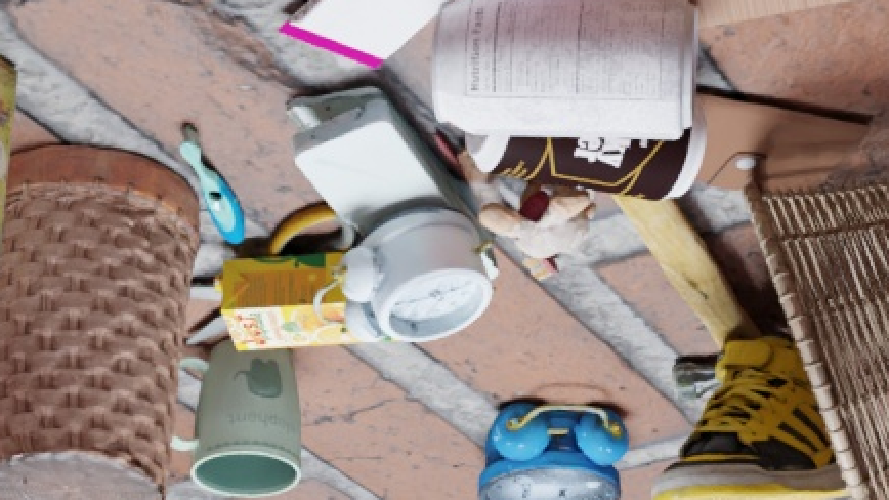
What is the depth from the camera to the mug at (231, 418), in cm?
141.6
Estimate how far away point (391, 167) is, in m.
1.16
